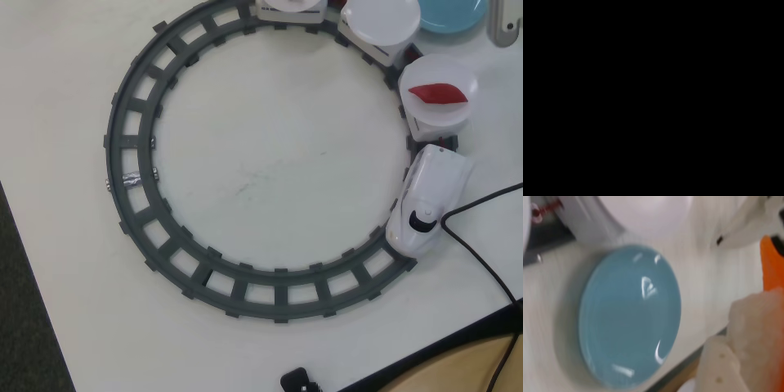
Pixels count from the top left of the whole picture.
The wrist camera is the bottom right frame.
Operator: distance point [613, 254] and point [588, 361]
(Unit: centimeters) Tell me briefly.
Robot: In the real scene, point [613, 254] and point [588, 361] are separated by 11.6 cm, point to point.
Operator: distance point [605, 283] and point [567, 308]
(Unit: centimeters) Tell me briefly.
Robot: In the real scene, point [605, 283] and point [567, 308] are separated by 4.9 cm, point to point.
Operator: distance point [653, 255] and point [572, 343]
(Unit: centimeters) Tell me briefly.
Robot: In the real scene, point [653, 255] and point [572, 343] are separated by 13.4 cm, point to point.
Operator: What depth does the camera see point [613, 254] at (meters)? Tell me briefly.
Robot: The depth of point [613, 254] is 0.280 m.
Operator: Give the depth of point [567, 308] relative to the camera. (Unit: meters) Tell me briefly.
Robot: The distance from the camera to point [567, 308] is 0.256 m.
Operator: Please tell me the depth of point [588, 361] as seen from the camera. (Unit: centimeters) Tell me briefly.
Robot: Relative to the camera, point [588, 361] sits at a depth of 27.4 cm.
